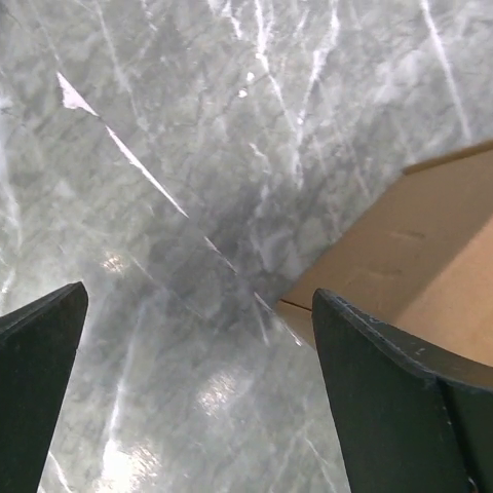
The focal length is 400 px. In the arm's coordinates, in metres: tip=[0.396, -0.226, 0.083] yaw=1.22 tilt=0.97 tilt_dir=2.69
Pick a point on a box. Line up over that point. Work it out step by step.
Box: at (442, 261)
Going straight down, the gripper lands at: (185, 291)
Gap right in the picture ≈ 0.075 m
Gap up in the picture ≈ 0.013 m
Picture right, in the arm's axes = (cos(yaw), sin(yaw)) = (cos(1.22), sin(1.22)) = (0.344, 0.939)
Picture up, in the arm's axes = (-sin(yaw), cos(yaw)) = (-0.939, 0.344)
Move = gap right × picture right + gap up × picture up = 0.075 × (0.344, 0.939) + 0.013 × (-0.939, 0.344) = (0.014, 0.075) m
Goal = tip + move = (0.396, -0.226) + (0.014, 0.075) = (0.410, -0.151) m
Distance to move = √(0.014² + 0.075²) = 0.076 m
Lined up to begin with (within 0.02 m)? 0.076 ≥ 0.02, so no
